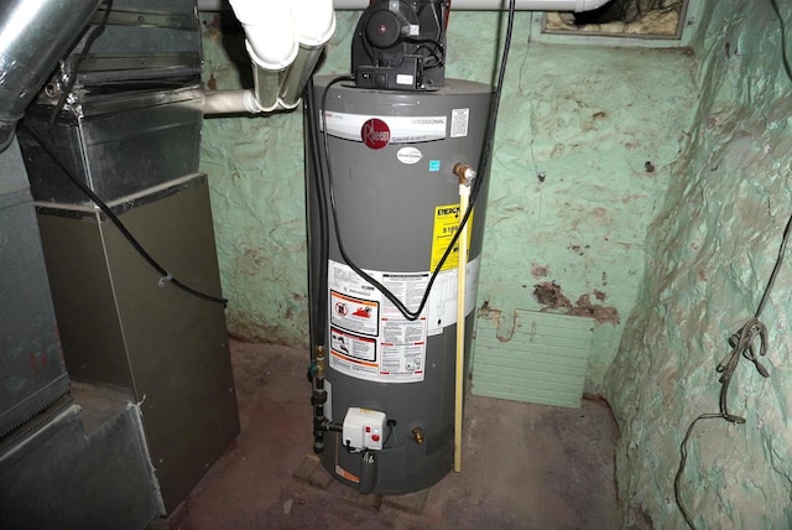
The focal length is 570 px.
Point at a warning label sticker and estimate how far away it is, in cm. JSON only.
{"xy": [376, 326], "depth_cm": 183.4}
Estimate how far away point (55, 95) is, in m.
1.448
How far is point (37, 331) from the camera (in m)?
1.434
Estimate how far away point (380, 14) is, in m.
1.589
